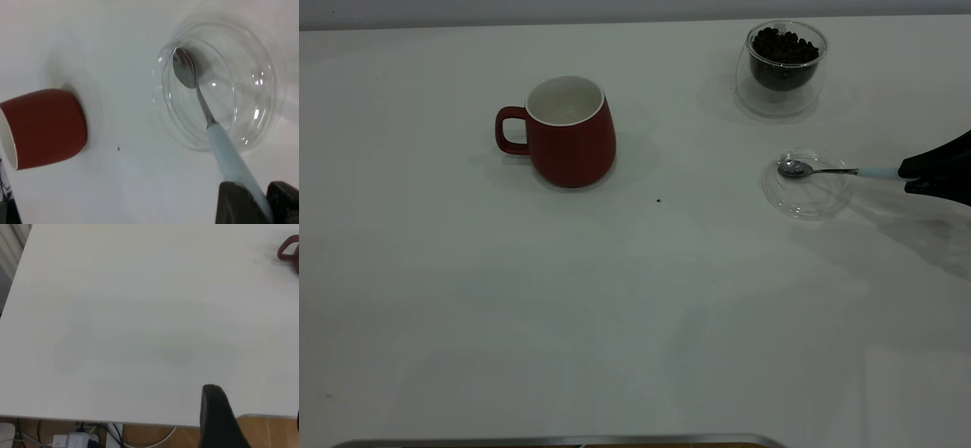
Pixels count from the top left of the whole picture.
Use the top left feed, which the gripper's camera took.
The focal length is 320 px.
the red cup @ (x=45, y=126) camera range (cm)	35.4
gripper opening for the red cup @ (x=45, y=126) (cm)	11.1
